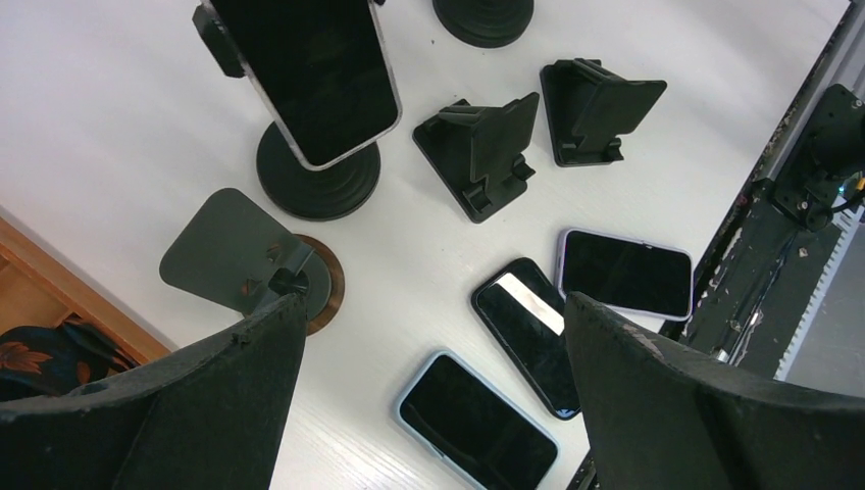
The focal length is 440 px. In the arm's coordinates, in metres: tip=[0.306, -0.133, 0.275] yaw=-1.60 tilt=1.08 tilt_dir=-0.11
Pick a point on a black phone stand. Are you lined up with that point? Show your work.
Black phone stand: at (488, 22)
Where the gripper would land, going straight down: (393, 321)
Gap right in the picture ≈ 0.095 m
Gap up in the picture ≈ 0.310 m
Picture right, in the arm's axes = (cos(yaw), sin(yaw)) = (cos(-1.60), sin(-1.60)) = (-0.029, -1.000)
Picture up, in the arm's axes = (-sin(yaw), cos(yaw)) = (1.000, -0.029)
Move = gap right * picture right + gap up * picture up = 0.095 * (-0.029, -1.000) + 0.310 * (1.000, -0.029) = (0.307, -0.104) m
New position = tip + move = (0.306, -0.133) + (0.307, -0.104) = (0.613, -0.237) m
Length of the move = sqrt(0.307^2 + (-0.104)^2) = 0.324 m
Lined up (within 0.02 m)? 0.324 >= 0.02, so no
